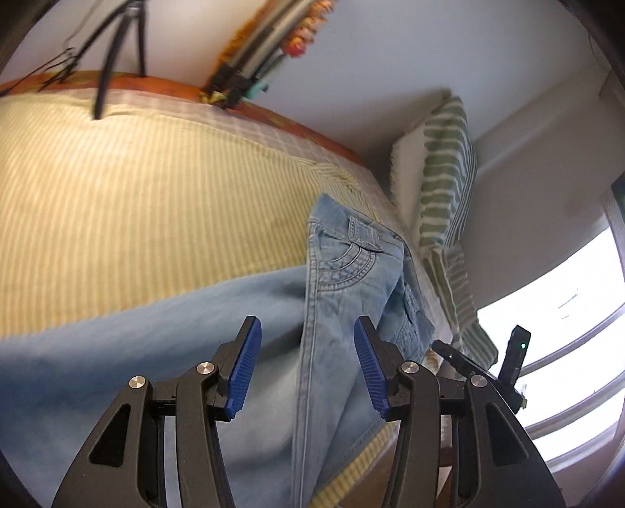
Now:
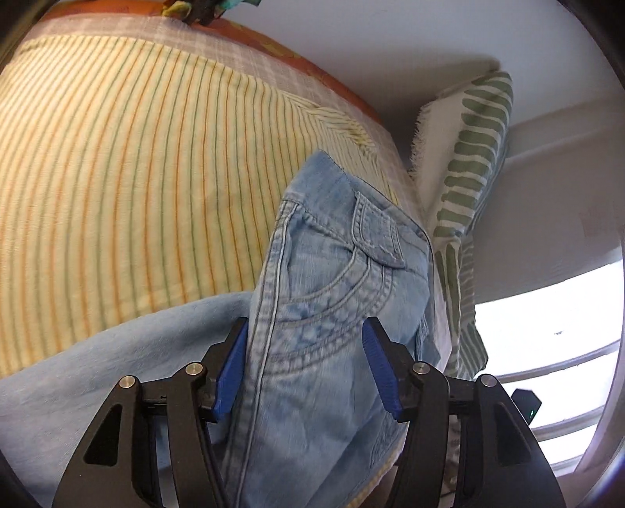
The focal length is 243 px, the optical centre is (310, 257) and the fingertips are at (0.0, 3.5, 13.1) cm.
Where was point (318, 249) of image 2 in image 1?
[331, 244]
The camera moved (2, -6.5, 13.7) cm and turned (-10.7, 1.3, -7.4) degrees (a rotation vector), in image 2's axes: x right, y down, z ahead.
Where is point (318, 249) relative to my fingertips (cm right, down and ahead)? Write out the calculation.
In image 1: (331, 244)
Lens distortion: small
With the camera's turn undone = (331, 244) rotated by (10.7, -1.3, 7.4) degrees = (330, 200)
Shift in y = 200 - 249 = -49 px
Pixels from centre = 200 - 257 = -57 px
Depth = (focal length · move down - pixels from centre · move ahead) / shift = (243 · (-6.5) - (-57) · 13.7) / (-49) = (-1579.5 - (-780.9)) / (-49) = -798.6 / (-49) = 16.3 cm
Right of the camera = (x - centre x) · depth / focal length = (318 - 310) · 16.3 / 243 = 0.5 cm
Down from the camera = (y - centre y) · depth / focal length = (249 - 257) · 16.3 / 243 = -0.5 cm
From the fingertips = (right, down, depth) - fingertips = (0.5, -0.5, 16.3) - (0.0, 3.5, 13.1) = (0.5, -4.0, 3.2) cm
If I closed now, would that point be between the fingertips? no
